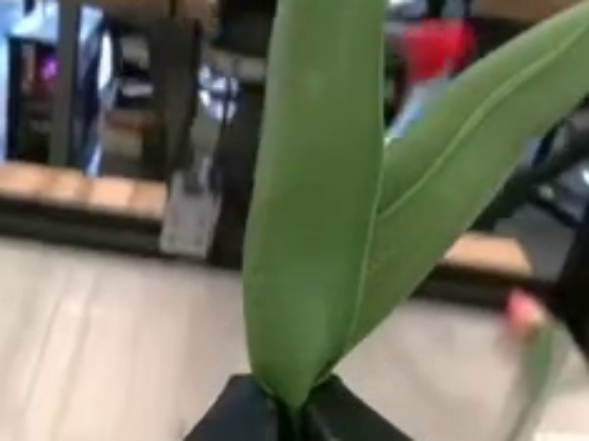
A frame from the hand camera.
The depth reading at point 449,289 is 89.0 cm.
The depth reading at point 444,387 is 74.5 cm.
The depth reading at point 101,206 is 90.2 cm.
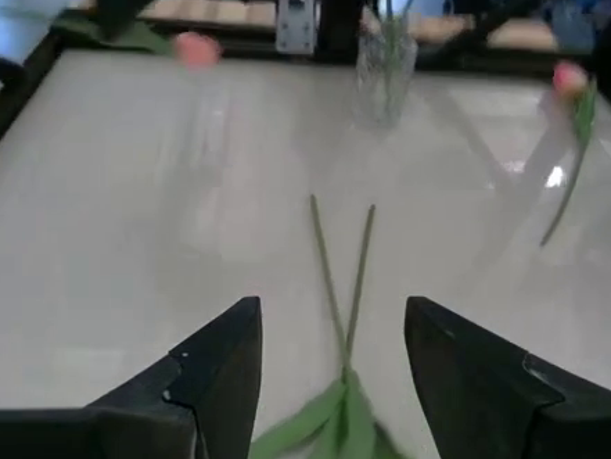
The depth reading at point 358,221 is 42.0 cm.
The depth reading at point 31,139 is 45.4 cm.
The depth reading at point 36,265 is 35.2 cm.
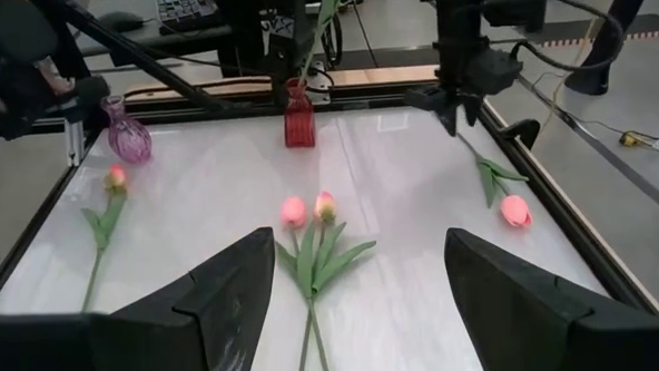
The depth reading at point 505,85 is 48.4 cm.
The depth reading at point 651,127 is 228.5 cm.
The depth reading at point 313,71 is 76.0 cm.
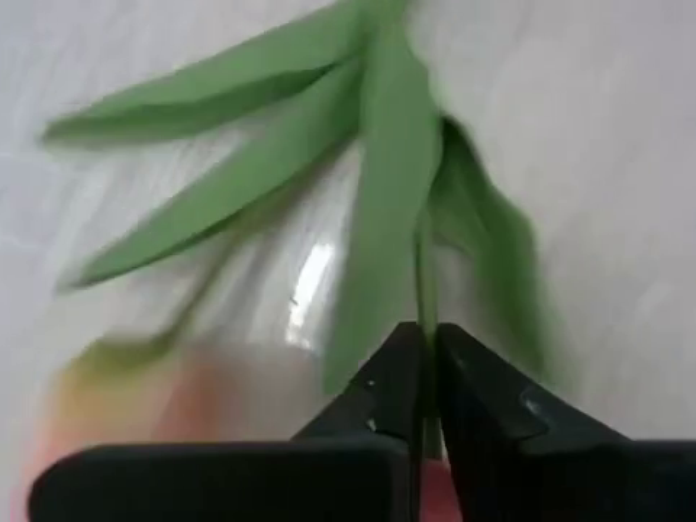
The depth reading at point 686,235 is 11.6 cm.
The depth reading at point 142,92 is 13.1 cm.
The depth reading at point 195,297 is 13.2 cm.
